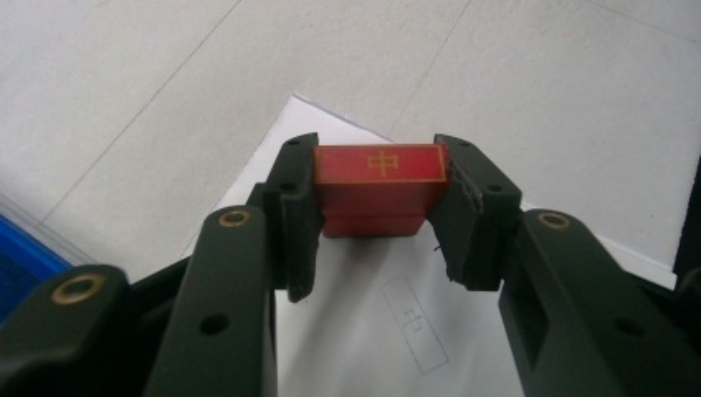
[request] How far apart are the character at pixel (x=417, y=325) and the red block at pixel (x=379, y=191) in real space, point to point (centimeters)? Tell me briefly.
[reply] The distance is about 4.8 cm.
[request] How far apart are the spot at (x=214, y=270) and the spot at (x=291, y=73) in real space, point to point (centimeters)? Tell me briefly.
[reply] The distance is about 10.9 cm.
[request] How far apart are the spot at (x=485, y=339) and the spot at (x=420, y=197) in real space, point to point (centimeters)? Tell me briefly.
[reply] The distance is about 5.2 cm.
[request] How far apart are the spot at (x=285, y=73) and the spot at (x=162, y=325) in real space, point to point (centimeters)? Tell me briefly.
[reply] The distance is about 11.3 cm.
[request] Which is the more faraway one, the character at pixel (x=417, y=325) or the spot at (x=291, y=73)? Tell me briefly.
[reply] My answer is the spot at (x=291, y=73).
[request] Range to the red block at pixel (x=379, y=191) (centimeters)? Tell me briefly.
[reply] Somewhere near 9.7 cm.
